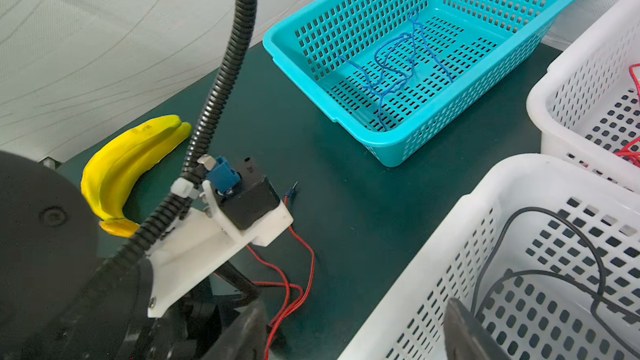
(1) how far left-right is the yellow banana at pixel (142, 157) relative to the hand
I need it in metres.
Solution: 0.308 m left
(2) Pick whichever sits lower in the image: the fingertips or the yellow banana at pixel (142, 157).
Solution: the fingertips
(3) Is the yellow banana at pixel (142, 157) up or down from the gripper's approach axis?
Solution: down
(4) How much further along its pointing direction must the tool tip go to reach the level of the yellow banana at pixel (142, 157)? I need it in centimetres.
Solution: approximately 29.8 cm
